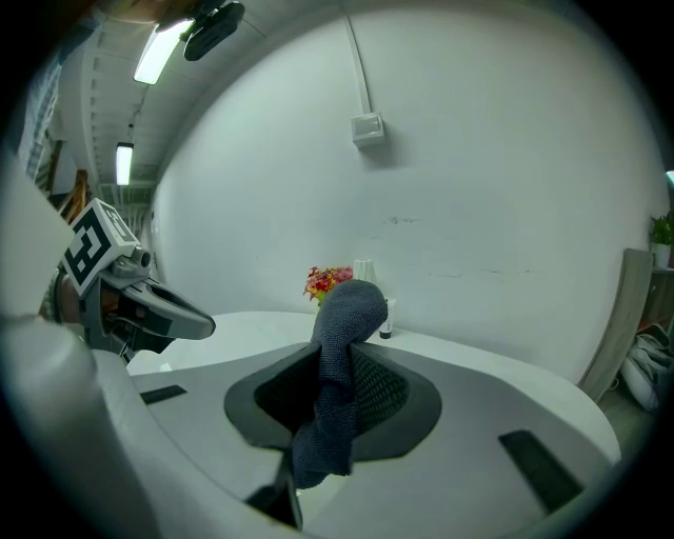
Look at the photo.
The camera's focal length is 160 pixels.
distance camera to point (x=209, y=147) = 0.75 meters.
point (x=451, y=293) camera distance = 0.38 meters.
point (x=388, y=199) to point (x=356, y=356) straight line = 0.42 meters.
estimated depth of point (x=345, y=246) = 0.49 meters.
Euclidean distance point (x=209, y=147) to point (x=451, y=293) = 1.52 meters.
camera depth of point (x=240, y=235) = 0.70 meters.
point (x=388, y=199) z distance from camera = 0.41 meters.
